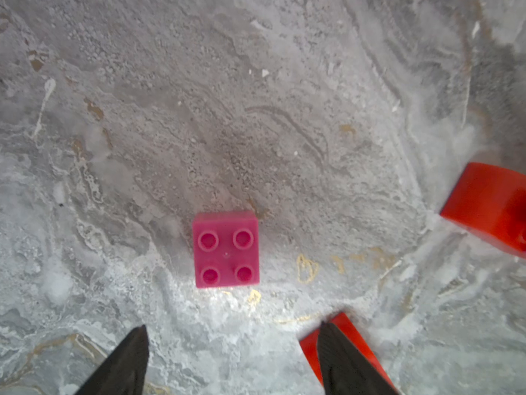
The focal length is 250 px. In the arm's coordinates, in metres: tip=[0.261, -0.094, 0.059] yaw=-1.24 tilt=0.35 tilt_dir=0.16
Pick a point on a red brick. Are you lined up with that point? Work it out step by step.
Red brick: pixel (498, 209)
Going straight down, the gripper lands at: (228, 279)
Error right in the picture: about 0.133 m
Error up in the picture: about 0.039 m
Picture right, in the arm's axes = (cos(yaw), sin(yaw)) = (cos(-1.24), sin(-1.24)) = (0.325, -0.946)
Picture up, in the arm's axes = (-sin(yaw), cos(yaw)) = (0.946, 0.325)
Move = error right * picture right + error up * picture up = 0.133 * (0.325, -0.946) + 0.039 * (0.946, 0.325) = (0.080, -0.113) m
Target = tip + move = (0.261, -0.094) + (0.080, -0.113) = (0.341, -0.207) m
Distance to move = sqrt(0.080^2 + (-0.113)^2) = 0.138 m
Lined up (within 0.02 m)? 0.138 >= 0.02, so no
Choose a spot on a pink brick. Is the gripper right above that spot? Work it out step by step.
Pink brick: pixel (225, 250)
Going straight down, the gripper lands at: (228, 279)
Error right in the picture: about -0.002 m
Error up in the picture: about 0.023 m
Picture right, in the arm's axes = (cos(yaw), sin(yaw)) = (cos(-1.24), sin(-1.24)) = (0.325, -0.946)
Picture up, in the arm's axes = (-sin(yaw), cos(yaw)) = (0.946, 0.325)
Move = error right * picture right + error up * picture up = -0.002 * (0.325, -0.946) + 0.023 * (0.946, 0.325) = (0.021, 0.009) m
Target = tip + move = (0.261, -0.094) + (0.021, 0.009) = (0.282, -0.085) m
Distance to move = sqrt(0.021^2 + 0.009^2) = 0.023 m
Lined up (within 0.02 m)? 0.023 >= 0.02, so no
